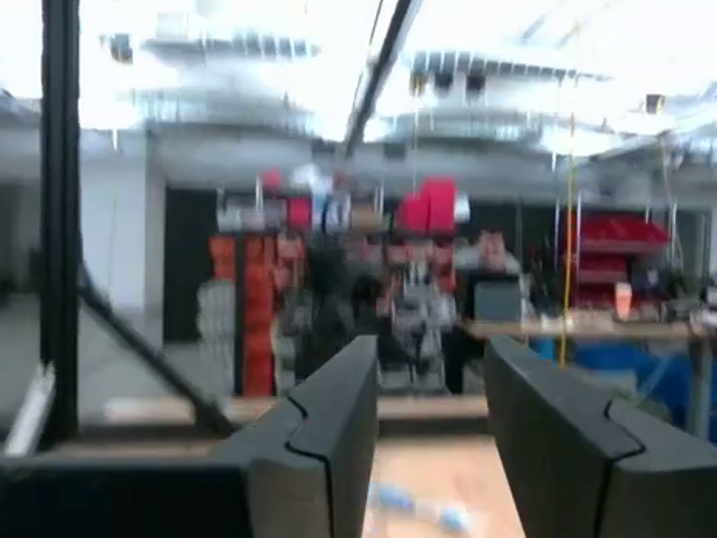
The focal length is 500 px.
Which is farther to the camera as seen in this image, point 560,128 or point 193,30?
point 560,128

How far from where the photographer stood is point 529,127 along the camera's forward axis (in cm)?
444.3

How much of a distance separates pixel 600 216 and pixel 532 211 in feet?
2.020

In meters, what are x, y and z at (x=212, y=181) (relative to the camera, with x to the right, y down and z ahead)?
(-1.307, -0.789, 4.534)

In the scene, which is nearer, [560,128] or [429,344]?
[429,344]

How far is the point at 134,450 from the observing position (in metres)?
0.679

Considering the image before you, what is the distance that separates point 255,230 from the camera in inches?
104.95

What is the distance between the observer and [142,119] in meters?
4.504

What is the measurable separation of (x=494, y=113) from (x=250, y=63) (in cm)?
205.7

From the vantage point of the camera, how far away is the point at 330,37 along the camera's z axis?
354.8 cm

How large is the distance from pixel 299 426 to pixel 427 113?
14.792ft

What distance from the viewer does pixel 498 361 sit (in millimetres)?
93

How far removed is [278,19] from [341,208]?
5.875 feet

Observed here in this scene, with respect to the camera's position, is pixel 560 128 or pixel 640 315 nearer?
pixel 640 315

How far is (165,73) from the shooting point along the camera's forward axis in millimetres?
3925

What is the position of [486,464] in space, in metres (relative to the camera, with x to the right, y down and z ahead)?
(0.172, 0.263, 0.660)

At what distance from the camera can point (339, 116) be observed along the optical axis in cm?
437.2

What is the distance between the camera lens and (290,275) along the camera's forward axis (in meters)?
2.396

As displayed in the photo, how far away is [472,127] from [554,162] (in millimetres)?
864

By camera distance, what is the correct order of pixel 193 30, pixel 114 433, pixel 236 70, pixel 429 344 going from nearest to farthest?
pixel 114 433, pixel 429 344, pixel 193 30, pixel 236 70

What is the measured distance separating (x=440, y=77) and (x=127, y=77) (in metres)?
2.459

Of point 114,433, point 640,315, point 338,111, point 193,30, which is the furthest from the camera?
point 338,111

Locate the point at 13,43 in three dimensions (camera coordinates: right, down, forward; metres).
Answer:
(-2.411, -1.575, 3.569)
